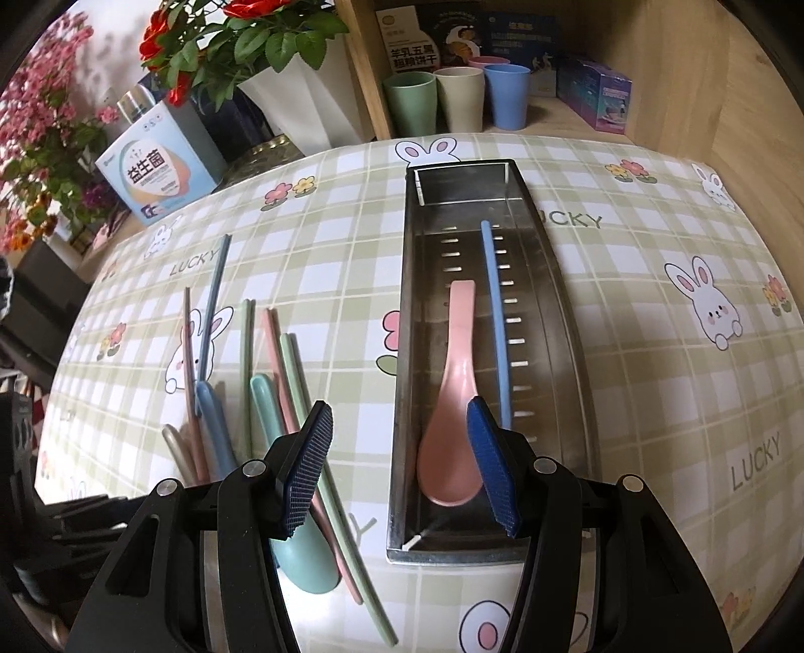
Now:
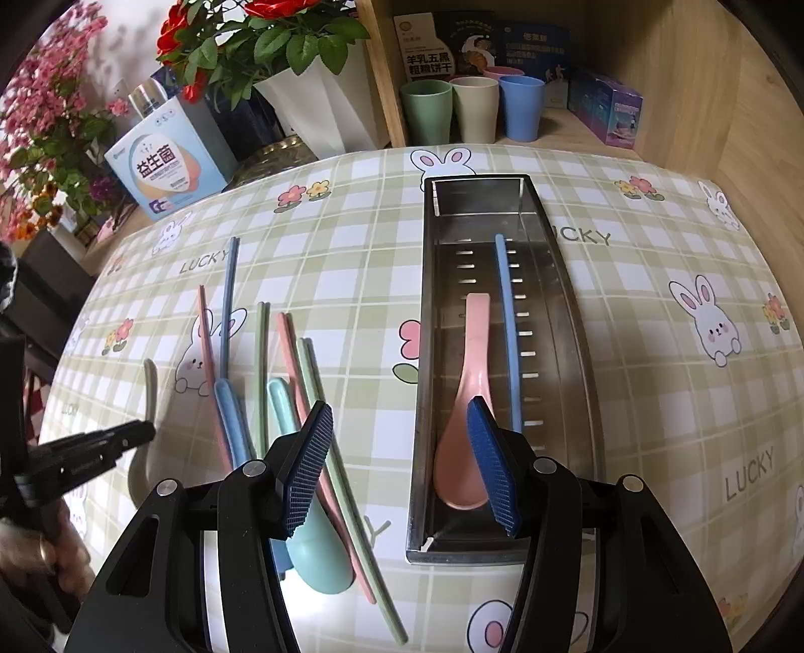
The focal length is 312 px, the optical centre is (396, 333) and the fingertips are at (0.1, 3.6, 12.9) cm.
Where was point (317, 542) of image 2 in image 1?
[301, 540]
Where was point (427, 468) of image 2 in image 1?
[408, 463]
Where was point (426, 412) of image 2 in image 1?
[406, 404]
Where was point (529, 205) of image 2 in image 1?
[516, 190]
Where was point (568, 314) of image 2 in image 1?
[557, 299]
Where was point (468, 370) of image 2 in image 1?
[451, 360]
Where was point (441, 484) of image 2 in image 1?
[425, 480]
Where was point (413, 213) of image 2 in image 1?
[397, 204]
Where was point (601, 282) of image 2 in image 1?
[592, 265]
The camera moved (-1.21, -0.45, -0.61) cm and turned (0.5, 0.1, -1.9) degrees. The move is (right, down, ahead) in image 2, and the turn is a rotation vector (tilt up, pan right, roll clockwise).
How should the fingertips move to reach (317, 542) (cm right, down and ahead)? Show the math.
Same point in image 1: (301, 540)
Lens distortion: too large to triangulate
Depth ~ 14.1 cm
Right of the camera ~ -4.4 cm
Down from the camera ~ 11.7 cm
From the fingertips = (right, down, depth) - fingertips = (-4.4, 11.7, 14.1) - (0.1, 3.6, 12.9) = (-4.5, 8.1, 1.2) cm
If I closed now, would that point be between the fingertips? no
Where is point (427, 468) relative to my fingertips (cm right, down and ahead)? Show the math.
Same point in image 1: (408, 463)
Lens distortion: too large to triangulate
Depth ~ 13.8 cm
Right of the camera ~ 1.5 cm
Down from the camera ~ 6.4 cm
From the fingertips = (right, down, depth) - fingertips = (1.5, 6.4, 13.8) - (0.1, 3.6, 12.9) = (1.4, 2.8, 0.9) cm
If I closed now, would that point be between the fingertips? no
